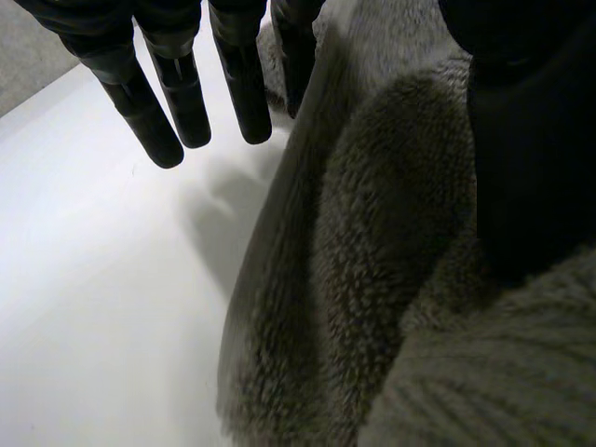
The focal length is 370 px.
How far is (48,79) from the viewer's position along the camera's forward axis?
57.4cm

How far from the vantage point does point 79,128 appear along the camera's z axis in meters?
0.417

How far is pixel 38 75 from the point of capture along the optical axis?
565 mm

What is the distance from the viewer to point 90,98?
0.468 m

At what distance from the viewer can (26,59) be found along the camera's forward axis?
54.8 centimetres

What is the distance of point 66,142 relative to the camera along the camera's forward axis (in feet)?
1.335

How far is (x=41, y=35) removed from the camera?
0.544 m

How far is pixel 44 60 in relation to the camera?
56.0cm
